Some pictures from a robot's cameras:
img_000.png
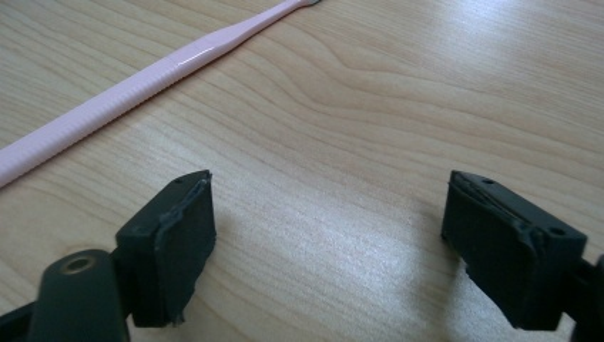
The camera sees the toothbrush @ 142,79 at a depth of 13 cm.
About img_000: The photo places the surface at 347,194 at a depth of 11 cm.
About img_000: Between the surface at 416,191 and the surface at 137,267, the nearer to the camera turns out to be the surface at 137,267.
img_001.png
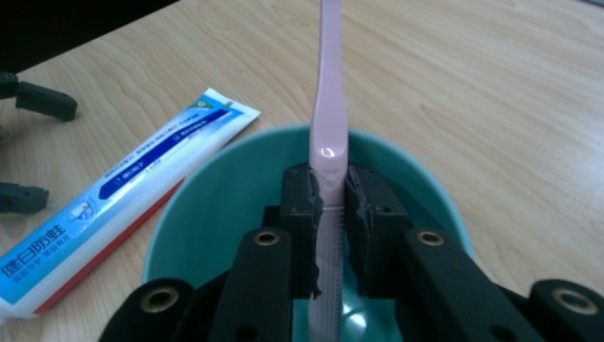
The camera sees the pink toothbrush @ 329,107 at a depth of 11 cm.
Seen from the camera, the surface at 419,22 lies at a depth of 30 cm.
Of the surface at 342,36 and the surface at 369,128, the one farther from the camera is the surface at 342,36.
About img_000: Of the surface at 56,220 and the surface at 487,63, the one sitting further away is the surface at 487,63.
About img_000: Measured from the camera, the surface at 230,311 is 9 cm away.
